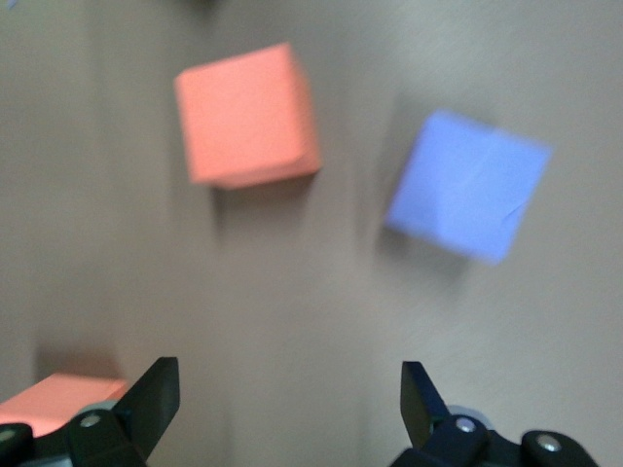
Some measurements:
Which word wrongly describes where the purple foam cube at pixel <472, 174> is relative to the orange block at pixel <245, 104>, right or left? left
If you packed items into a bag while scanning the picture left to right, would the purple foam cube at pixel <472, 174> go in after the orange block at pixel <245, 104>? yes
